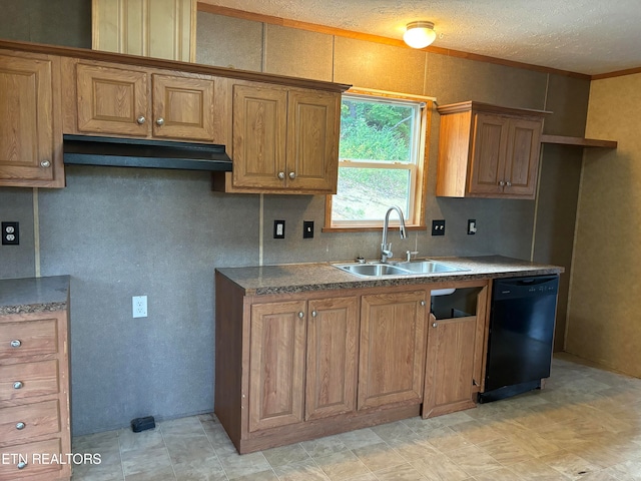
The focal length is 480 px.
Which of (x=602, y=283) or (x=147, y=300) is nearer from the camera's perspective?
(x=147, y=300)

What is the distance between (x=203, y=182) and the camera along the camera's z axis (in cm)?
286

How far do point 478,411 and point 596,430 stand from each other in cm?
70

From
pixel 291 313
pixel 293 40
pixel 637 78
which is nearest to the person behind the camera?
pixel 291 313

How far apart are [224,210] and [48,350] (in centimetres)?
123

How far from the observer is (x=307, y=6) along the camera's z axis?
2.75 meters

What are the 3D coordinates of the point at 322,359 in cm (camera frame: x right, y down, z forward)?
(1, 67, 268)

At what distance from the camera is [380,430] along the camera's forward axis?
9.45 feet

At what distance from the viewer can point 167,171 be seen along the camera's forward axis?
2775mm

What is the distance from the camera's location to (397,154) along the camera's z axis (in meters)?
3.50

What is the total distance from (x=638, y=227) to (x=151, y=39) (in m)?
3.84

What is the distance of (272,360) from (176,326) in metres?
0.71

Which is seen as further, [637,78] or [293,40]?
[637,78]

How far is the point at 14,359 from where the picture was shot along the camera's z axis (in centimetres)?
204

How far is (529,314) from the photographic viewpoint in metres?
3.27

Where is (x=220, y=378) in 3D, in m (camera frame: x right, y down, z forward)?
(-0.60, 0.84, 2.90)

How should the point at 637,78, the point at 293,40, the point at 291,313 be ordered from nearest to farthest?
1. the point at 291,313
2. the point at 293,40
3. the point at 637,78

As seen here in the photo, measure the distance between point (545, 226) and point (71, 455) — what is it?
385 centimetres

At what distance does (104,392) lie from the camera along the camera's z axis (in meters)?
2.76

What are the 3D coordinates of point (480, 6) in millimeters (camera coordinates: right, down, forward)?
(896, -1311, 2678)

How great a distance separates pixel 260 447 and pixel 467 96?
9.40 ft

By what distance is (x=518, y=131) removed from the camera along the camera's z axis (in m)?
3.49

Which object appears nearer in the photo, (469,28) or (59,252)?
(59,252)
